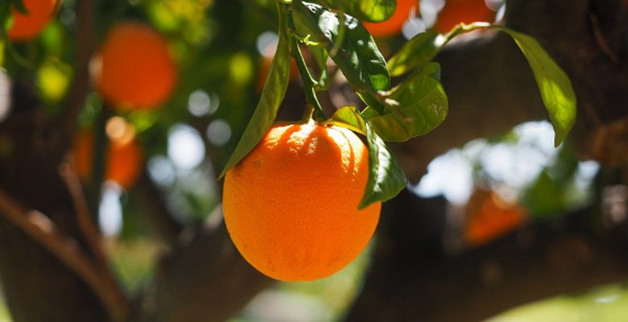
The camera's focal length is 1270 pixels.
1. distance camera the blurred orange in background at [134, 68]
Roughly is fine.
Depth: 106 centimetres.
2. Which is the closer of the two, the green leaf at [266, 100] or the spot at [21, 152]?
The green leaf at [266, 100], I think.
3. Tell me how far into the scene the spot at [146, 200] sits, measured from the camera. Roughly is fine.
The spot at [146, 200] sits about 131 centimetres away.
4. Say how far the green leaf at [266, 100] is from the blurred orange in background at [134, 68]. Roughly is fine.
I get 48 centimetres.
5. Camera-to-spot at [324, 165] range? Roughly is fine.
The spot at [324, 165] sits about 61 centimetres away.
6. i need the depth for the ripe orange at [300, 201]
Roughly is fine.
The ripe orange at [300, 201] sits about 60 centimetres away.
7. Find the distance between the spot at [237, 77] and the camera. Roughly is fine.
Estimated at 110 centimetres.
